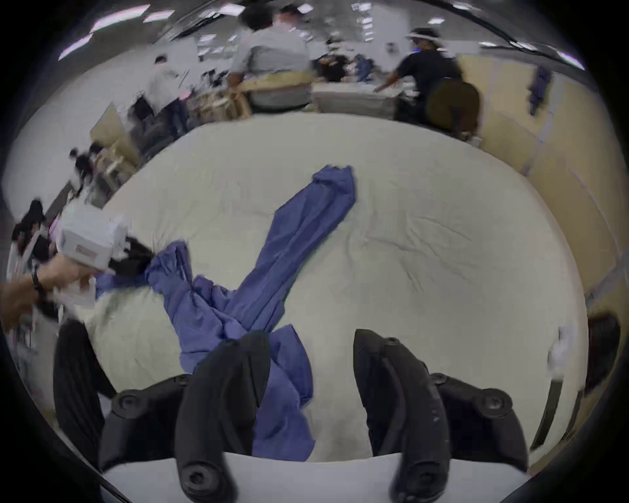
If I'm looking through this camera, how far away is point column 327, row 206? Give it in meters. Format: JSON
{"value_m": 0.314}

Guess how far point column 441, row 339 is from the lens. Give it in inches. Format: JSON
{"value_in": 7.3}

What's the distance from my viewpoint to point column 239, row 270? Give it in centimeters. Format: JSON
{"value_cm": 26.0}

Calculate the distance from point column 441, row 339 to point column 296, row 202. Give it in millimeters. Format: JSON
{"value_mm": 316}

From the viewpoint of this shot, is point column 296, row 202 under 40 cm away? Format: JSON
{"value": true}

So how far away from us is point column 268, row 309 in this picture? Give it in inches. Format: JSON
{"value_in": 8.6}

